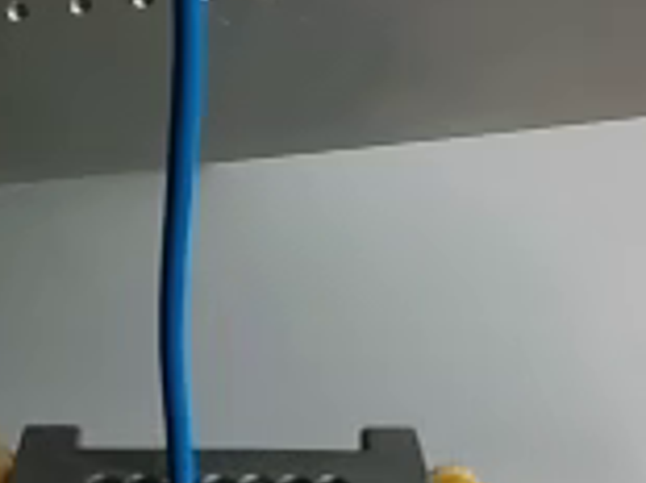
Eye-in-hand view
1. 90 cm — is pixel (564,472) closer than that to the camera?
yes
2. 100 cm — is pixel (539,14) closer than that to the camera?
yes
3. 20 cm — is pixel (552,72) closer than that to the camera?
no
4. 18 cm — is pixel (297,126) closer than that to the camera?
no
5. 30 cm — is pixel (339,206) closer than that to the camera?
no
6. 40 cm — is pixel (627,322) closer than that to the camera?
no
